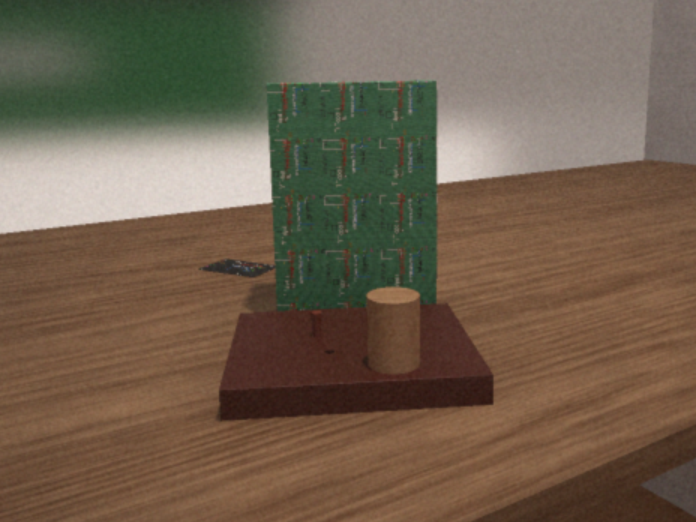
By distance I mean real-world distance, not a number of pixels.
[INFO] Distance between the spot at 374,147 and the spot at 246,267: 30.4 cm
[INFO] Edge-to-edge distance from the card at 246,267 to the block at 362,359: 19.1 cm
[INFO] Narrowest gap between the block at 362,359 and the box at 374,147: 1.6 cm
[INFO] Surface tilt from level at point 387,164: 90 degrees
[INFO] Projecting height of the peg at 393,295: 5.2 cm
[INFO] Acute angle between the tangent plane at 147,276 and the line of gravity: 90 degrees
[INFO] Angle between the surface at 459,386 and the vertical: 0 degrees
